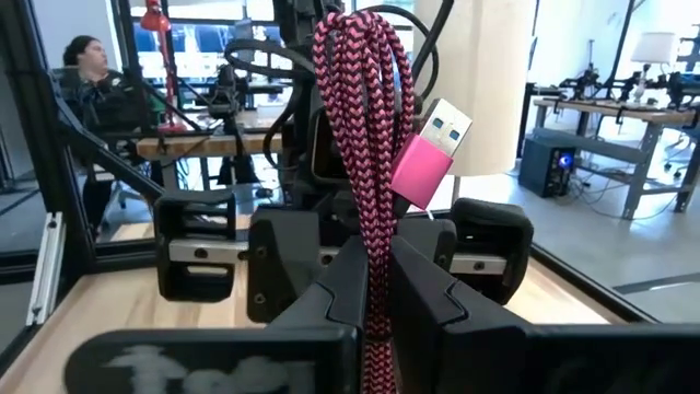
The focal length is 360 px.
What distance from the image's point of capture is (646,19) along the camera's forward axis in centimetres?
358.9

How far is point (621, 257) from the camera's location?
2.335 m

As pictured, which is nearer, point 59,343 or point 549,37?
point 59,343

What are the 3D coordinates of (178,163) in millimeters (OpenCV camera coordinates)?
(-786, -150, 1654)

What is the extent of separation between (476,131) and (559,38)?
14.437 ft

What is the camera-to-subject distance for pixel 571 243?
8.247ft

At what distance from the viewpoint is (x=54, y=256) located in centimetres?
48.5

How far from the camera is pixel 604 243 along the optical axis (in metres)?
2.516

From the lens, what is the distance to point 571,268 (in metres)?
0.546

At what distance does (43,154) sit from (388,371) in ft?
1.903

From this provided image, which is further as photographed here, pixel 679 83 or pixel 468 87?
pixel 679 83

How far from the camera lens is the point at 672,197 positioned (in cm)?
338.4

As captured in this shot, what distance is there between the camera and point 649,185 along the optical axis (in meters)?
3.108

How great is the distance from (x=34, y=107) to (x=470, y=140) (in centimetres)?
57.2

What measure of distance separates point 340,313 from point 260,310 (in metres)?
0.111

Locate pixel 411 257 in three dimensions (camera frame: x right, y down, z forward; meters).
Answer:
(0.017, 0.016, 0.092)

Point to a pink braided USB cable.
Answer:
[366,131]

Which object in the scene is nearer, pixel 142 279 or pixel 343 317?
pixel 343 317
